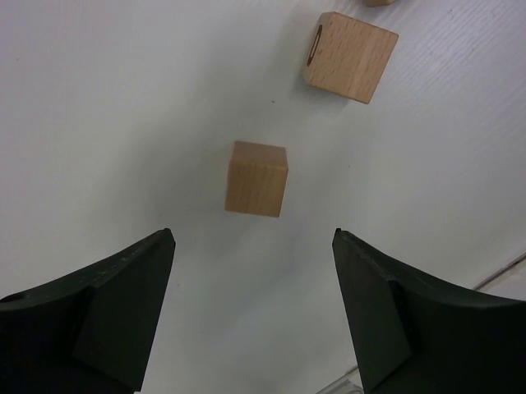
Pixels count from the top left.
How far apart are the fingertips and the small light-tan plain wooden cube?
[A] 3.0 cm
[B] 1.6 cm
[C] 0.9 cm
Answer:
A
